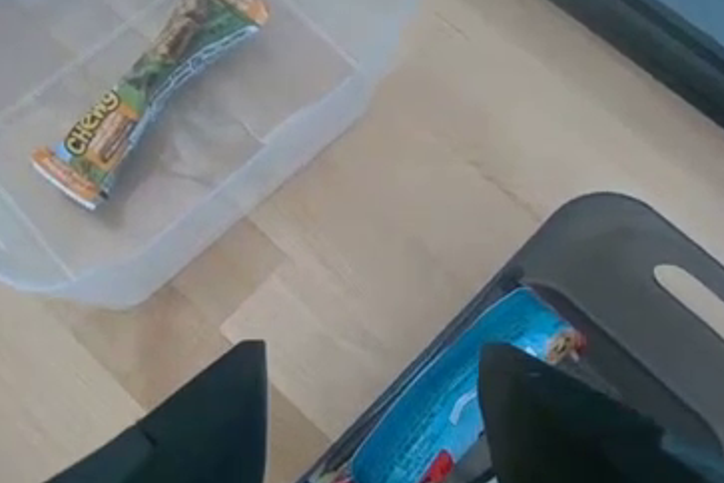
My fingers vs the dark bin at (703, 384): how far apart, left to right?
right 157 millimeters
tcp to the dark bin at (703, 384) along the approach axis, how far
roughly 140 millimeters
